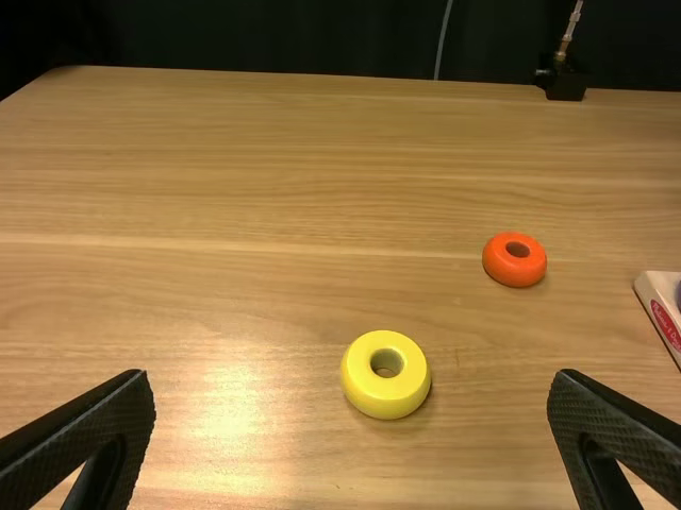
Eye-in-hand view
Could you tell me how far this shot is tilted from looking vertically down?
around 47°
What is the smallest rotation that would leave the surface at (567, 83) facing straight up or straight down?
around 86°
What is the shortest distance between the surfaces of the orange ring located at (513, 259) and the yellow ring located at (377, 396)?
around 9.3cm
